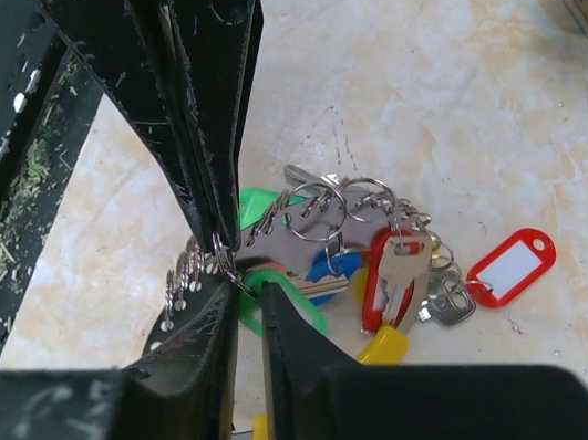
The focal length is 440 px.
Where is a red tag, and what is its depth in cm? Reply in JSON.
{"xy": [525, 255], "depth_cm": 20.3}
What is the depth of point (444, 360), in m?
0.19
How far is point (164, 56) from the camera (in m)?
0.09
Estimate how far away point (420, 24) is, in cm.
24.5
